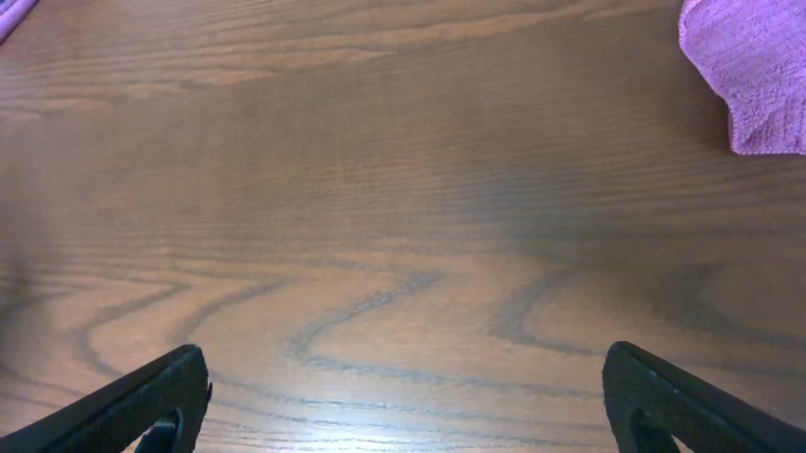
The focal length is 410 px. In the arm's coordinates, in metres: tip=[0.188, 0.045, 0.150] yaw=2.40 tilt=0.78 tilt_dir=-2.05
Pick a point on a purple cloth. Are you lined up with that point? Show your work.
Purple cloth: pixel (743, 35)
Going straight down, the gripper lands at: (469, 365)
Gap right in the picture ≈ 0.175 m
Gap up in the picture ≈ 0.189 m
Picture right, in the arm's axes = (cos(yaw), sin(yaw)) = (cos(2.40), sin(2.40)) = (-0.737, 0.675)
Picture up, in the arm's axes = (-sin(yaw), cos(yaw)) = (-0.675, -0.737)
Move = gap right × picture right + gap up × picture up = 0.175 × (-0.737, 0.675) + 0.189 × (-0.675, -0.737) = (-0.257, -0.021) m
Goal = tip + move = (0.188, 0.045) + (-0.257, -0.021) = (-0.069, 0.024) m
Length of the move = √((-0.257)² + (-0.021)²) = 0.258 m
Lined up (within 0.02 m)? 0.258 ≥ 0.02, so no
